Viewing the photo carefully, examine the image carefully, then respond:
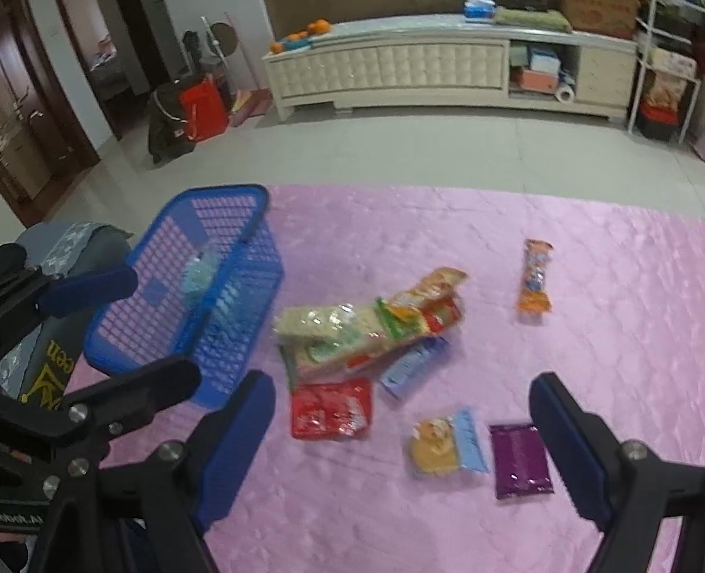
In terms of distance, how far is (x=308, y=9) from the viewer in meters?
1.485

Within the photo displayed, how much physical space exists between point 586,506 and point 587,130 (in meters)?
1.628

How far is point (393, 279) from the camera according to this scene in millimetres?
432

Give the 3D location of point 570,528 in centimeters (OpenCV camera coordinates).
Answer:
(18.2, 21.8, 22.5)

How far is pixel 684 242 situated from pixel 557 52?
126.2 centimetres

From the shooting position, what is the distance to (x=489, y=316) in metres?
0.373

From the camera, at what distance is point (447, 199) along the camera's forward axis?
495 millimetres

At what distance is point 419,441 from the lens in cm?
29.6

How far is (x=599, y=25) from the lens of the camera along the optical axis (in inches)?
36.09

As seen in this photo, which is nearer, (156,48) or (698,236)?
(698,236)

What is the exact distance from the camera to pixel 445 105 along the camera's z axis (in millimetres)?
1480

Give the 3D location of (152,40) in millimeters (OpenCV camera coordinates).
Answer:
(-1938, -2186, 2397)

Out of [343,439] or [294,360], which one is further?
[294,360]

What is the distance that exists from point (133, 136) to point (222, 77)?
1.197m

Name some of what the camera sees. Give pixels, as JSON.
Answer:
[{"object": "blue basket", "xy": [203, 289]}]

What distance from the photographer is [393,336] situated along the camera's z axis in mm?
370

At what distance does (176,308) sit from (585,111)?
1.639 metres

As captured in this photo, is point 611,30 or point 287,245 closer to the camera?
point 287,245
